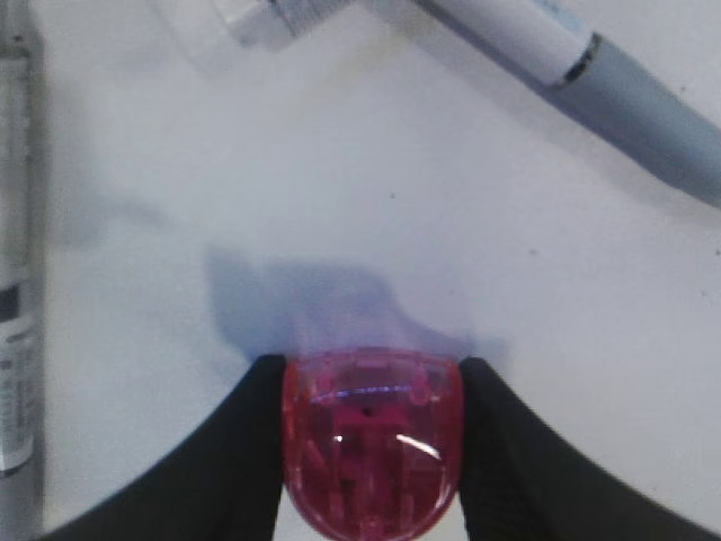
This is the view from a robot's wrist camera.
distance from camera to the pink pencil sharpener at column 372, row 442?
10.8cm

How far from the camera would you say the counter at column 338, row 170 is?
10.9cm

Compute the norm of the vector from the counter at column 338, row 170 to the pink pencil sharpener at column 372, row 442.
5.3cm

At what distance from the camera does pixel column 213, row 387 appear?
12.2cm

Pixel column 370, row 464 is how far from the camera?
10.8cm

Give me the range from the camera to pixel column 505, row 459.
8.2cm

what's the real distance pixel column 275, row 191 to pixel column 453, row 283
4.2cm

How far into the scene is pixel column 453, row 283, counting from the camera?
11.8cm

